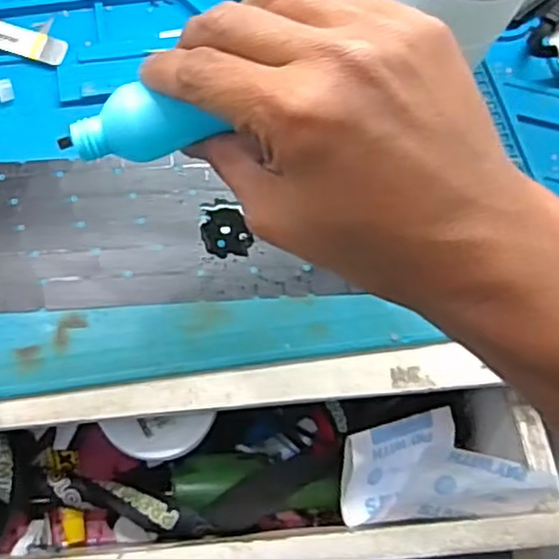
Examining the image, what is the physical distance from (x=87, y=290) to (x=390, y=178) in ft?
0.774

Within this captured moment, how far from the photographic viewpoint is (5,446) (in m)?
0.417

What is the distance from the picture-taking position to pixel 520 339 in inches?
9.97

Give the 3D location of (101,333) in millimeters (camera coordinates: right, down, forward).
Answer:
(-105, 31, 395)

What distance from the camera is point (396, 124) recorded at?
21.9 cm

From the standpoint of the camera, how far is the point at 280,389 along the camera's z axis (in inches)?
15.98

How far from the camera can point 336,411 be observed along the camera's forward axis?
44.8 centimetres

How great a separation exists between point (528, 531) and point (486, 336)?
0.215 meters

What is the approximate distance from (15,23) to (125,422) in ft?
0.923

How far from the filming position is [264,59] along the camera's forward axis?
0.734 feet

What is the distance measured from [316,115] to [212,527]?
0.299 m

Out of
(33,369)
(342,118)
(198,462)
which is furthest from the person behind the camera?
(198,462)

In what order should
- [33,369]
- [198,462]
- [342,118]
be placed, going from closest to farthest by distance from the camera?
[342,118] < [33,369] < [198,462]

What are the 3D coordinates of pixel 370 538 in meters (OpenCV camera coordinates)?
(0.044, 0.136, 0.411)

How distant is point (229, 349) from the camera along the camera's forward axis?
406 millimetres

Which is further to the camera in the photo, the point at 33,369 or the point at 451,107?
the point at 33,369

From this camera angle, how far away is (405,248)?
234 mm

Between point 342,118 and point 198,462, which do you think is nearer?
point 342,118

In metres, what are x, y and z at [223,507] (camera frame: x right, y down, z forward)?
(-0.037, 0.134, 0.436)

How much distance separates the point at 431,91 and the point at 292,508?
0.333m

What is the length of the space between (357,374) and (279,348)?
0.151ft

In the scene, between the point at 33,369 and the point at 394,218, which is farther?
the point at 33,369

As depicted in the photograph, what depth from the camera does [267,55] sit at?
22.3 centimetres
